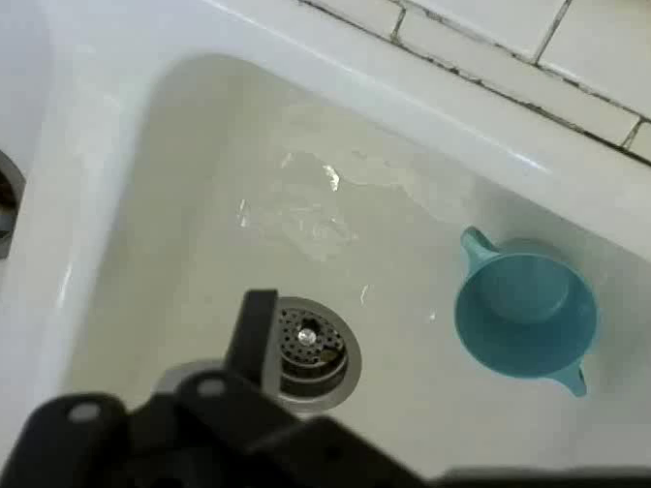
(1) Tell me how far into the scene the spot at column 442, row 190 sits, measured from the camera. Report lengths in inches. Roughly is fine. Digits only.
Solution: 21
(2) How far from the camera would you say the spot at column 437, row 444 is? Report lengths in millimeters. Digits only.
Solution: 619
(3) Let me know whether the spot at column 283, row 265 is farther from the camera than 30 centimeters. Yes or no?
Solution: Yes.
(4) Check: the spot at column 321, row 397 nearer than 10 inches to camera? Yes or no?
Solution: No.
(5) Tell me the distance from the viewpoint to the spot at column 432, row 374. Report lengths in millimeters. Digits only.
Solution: 595
